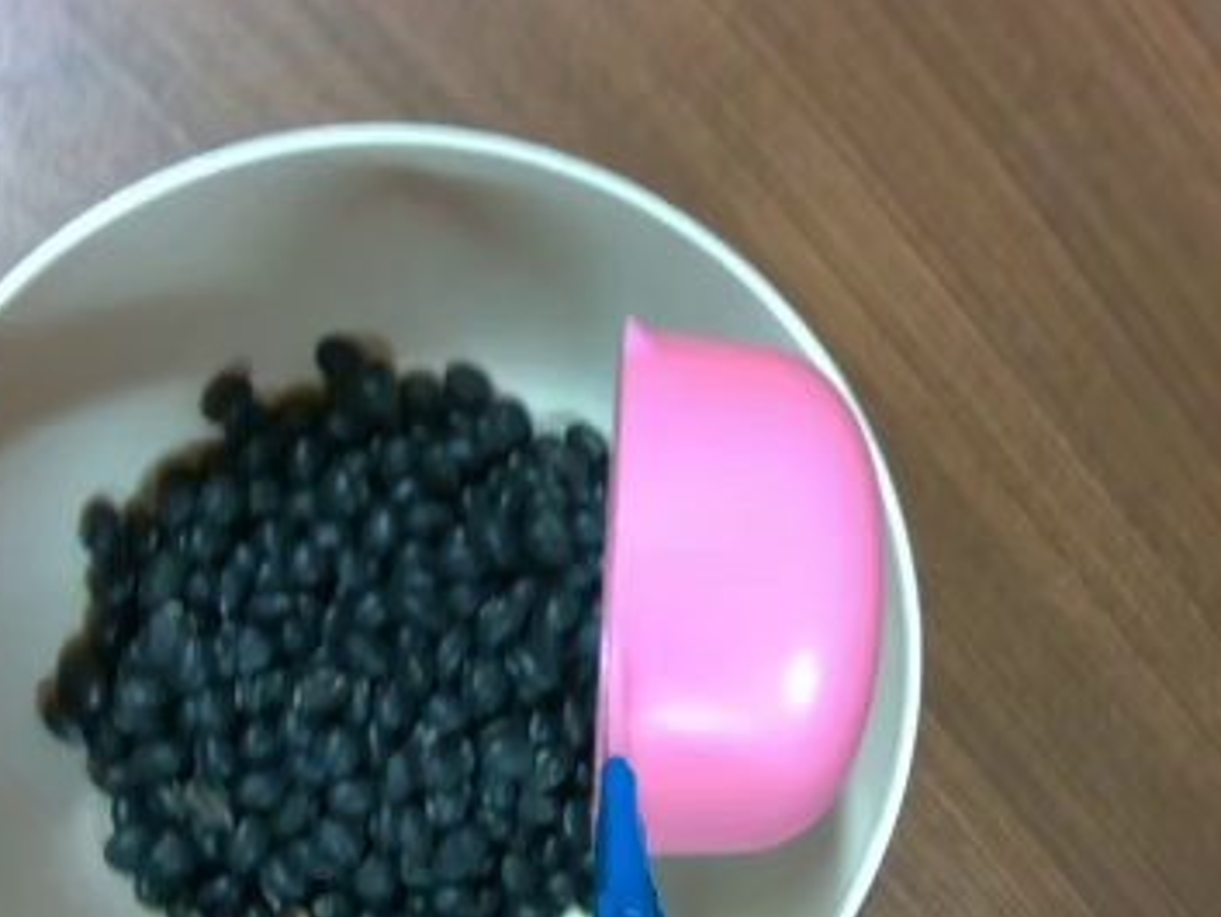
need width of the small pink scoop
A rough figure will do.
31 millimeters
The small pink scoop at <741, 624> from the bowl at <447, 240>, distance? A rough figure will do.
119 millimeters
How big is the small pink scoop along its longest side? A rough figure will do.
61 millimeters
